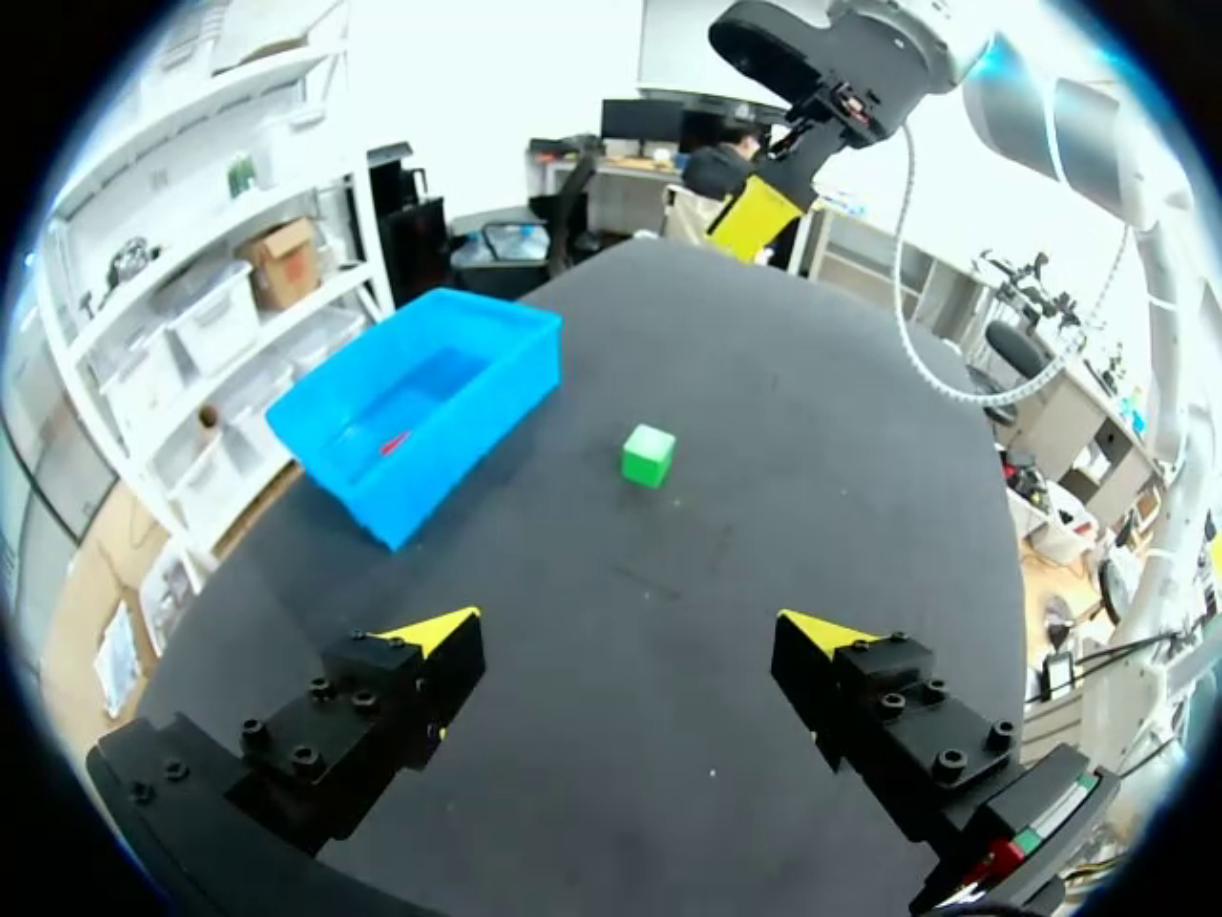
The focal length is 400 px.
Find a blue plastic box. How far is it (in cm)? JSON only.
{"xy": [388, 425], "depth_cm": 32.3}
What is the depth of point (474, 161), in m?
1.66
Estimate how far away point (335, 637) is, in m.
0.20
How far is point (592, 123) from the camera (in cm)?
219.8
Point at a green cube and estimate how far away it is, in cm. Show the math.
Pixel: (652, 447)
Endpoints: (637, 481), (657, 429)
Span in the image = √((657 − 637)² + (481 − 429)²) = 56 px
Physical span ≈ 4.1 cm
Distance = focal length × physical span / span in the image = 400 × 4.1 / 56 = 29.3 cm
